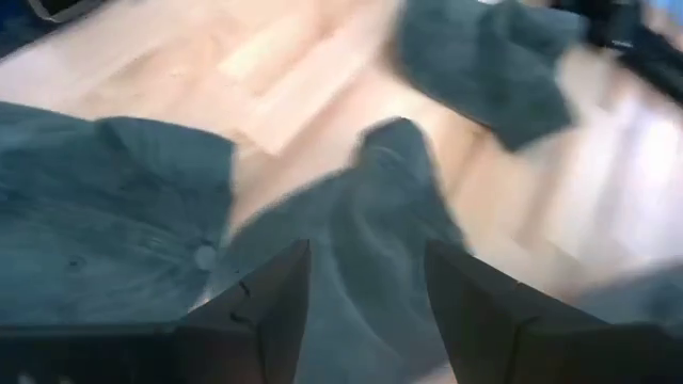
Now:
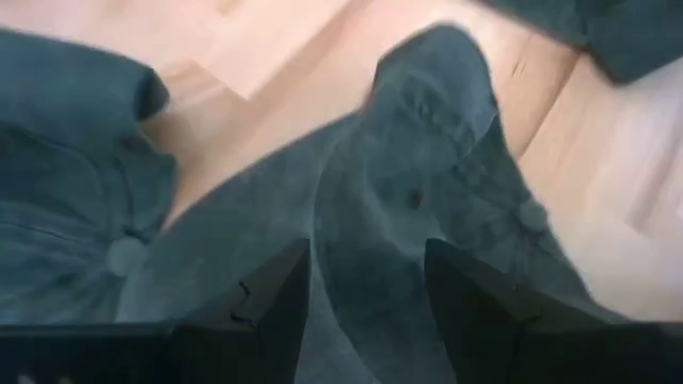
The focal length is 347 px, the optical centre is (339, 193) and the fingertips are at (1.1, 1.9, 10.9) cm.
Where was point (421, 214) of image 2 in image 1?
[389, 234]
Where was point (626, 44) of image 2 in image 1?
[514, 128]
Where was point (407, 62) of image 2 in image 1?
[381, 143]
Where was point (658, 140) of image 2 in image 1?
[534, 186]
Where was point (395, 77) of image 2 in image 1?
[375, 152]
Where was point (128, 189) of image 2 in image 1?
[201, 214]
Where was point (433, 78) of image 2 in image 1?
[396, 152]
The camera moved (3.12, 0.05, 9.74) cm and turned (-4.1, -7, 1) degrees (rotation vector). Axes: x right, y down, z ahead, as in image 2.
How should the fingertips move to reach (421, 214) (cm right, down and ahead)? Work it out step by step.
In image 1: (389, 234)
Lens distortion: small, but the point shifts too little to triangulate reliably
Depth by eye ≈ 16.4 cm
Right of the camera = (x − centre x) × depth / focal length = (421 − 339) × 16.4 / 347 = 3.9 cm
Down from the camera = (y − centre y) × depth / focal length = (214 − 193) × 16.4 / 347 = 1.0 cm
Offset = (right, down, depth) − fingertips = (3.9, 1.0, 16.4) − (1.1, 1.9, 10.9) = (2.8, -0.9, 5.5) cm
Between the fingers? no
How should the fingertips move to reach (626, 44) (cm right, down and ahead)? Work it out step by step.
In image 1: (514, 128)
Lens distortion: small
With the camera's turn undone = (514, 128) rotated by (4.1, 7, -1) degrees = (573, 92)
Shift in x = 573 − 626 = -53 px
Pixels from centre = 573 − 339 = 234 px
Depth = (focal length × move right − pixels from centre × move ahead) / shift = (347 × 3.12 − 234 × 9.74) / (-53) = (1082.64 − 2279.16) / (-53) = -1196.52 / (-53) = 22.6 cm
Right of the camera ≈ 19.0 cm
Down from the camera ≈ -9.9 cm
Offset = (right, down, depth) − fingertips = (19.0, -9.9, 22.6) − (1.1, 1.9, 10.9) = (17.9, -11.8, 11.7) cm
Between the fingers? no
